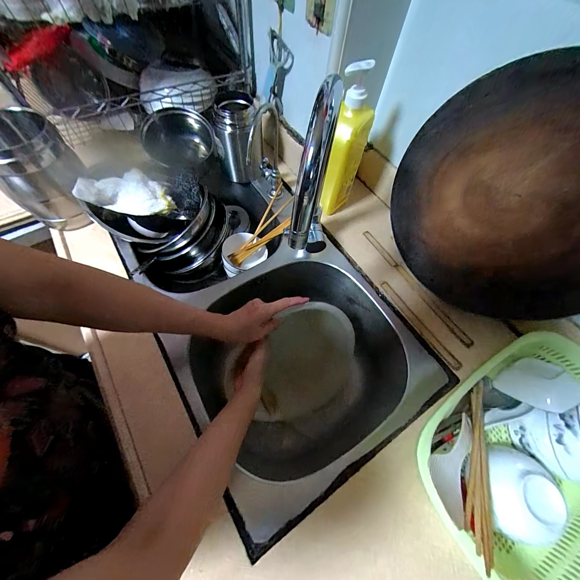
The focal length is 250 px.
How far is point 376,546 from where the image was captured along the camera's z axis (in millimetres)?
345

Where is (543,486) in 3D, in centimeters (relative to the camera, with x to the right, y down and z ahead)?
(32.9, 25.5, 33.0)

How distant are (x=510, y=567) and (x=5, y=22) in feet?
3.68

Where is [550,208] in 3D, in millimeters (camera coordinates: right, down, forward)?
(344, -108, 336)

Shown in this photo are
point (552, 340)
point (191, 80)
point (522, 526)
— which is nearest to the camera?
point (522, 526)

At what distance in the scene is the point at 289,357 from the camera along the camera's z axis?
56.7 cm

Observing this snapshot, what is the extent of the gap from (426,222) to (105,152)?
764 mm

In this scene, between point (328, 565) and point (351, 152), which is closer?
point (328, 565)

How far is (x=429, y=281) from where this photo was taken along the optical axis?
50.3cm

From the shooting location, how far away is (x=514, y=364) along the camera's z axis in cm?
42.7

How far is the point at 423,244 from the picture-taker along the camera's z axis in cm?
49.0

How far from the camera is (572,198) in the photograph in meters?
0.32

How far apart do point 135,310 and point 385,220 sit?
0.54 m

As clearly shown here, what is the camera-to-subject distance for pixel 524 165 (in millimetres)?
345

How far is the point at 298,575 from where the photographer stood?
335 millimetres

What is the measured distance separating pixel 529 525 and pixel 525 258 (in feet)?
1.16

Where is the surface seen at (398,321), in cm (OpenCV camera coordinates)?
(22.4, 6.6, 52.2)

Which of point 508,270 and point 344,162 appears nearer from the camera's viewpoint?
point 508,270

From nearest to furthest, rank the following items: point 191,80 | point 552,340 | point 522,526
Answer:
point 522,526 < point 552,340 < point 191,80

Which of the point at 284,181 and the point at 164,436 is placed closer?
the point at 164,436

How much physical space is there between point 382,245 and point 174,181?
497mm

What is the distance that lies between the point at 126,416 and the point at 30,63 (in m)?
0.81

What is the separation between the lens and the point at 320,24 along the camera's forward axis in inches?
15.93
